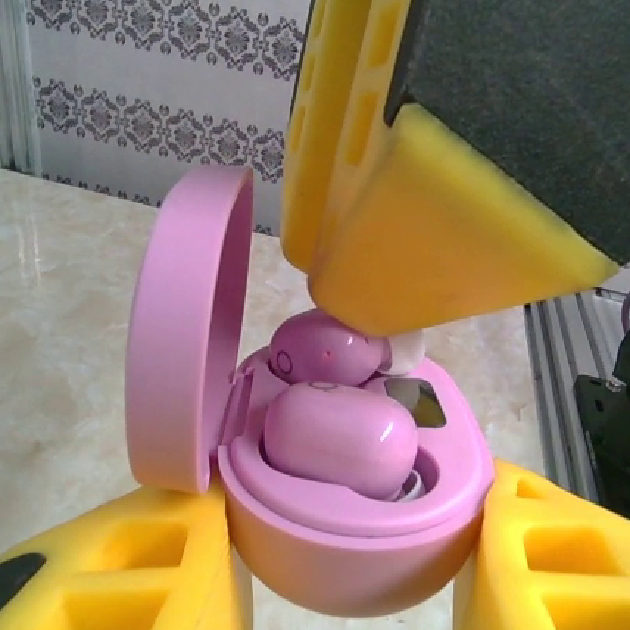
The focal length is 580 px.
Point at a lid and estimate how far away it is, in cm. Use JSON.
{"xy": [187, 311], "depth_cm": 6.8}
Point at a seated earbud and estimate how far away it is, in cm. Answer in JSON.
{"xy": [348, 436], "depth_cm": 7.9}
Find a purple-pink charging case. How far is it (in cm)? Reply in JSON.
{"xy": [348, 554], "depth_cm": 7.1}
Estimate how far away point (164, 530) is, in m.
0.07
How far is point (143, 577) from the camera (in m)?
0.06
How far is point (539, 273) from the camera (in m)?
0.07
